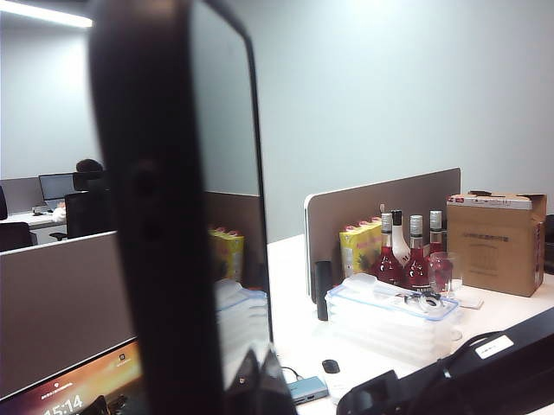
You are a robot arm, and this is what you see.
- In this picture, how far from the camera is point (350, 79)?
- 2.59 m
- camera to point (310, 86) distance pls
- 2.83 m
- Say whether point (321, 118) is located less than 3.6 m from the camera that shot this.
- yes
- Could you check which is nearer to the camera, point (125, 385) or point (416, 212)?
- point (125, 385)
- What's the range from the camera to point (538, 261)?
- 1.21 m
